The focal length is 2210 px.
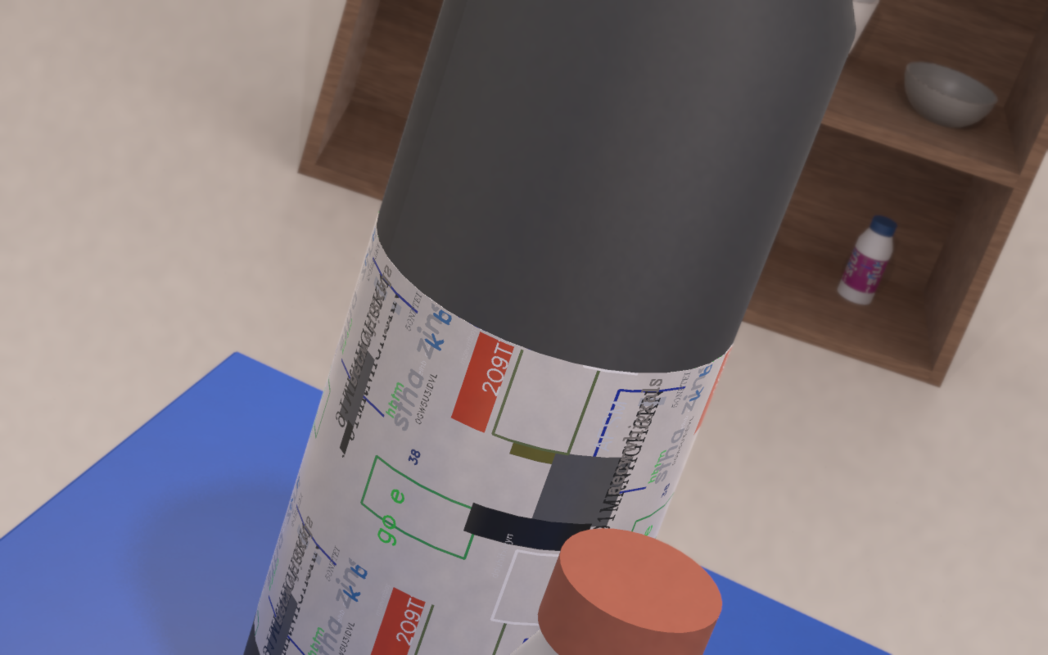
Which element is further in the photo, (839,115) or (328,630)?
(839,115)

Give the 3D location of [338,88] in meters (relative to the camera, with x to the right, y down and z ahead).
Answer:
(-0.208, -0.269, 2.488)

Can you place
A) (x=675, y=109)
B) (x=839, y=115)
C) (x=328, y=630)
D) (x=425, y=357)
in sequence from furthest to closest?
1. (x=839, y=115)
2. (x=328, y=630)
3. (x=425, y=357)
4. (x=675, y=109)

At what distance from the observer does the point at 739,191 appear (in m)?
0.47

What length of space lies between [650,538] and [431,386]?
0.10 meters

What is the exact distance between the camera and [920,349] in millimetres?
2573

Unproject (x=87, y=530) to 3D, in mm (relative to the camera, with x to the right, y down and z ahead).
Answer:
(-126, 59, 641)

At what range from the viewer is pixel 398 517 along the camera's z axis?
50.3 centimetres

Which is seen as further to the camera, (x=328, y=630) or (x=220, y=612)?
(x=220, y=612)

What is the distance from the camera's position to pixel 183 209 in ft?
7.70

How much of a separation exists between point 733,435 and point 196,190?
2.091ft

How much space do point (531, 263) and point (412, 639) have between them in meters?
0.10

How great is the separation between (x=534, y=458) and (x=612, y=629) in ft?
0.38

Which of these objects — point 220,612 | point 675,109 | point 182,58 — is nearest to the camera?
point 675,109

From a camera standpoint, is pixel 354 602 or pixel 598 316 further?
pixel 354 602

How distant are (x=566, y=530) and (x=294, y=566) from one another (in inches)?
2.87

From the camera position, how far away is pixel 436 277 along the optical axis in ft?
1.58

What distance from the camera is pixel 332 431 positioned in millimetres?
516

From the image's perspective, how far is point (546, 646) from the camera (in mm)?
390

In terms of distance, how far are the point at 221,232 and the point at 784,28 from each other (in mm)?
1912

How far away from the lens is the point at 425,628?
51.1cm

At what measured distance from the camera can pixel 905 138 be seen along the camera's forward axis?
2414mm

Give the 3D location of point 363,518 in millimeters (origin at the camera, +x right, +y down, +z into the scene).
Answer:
(-37, 44, 509)
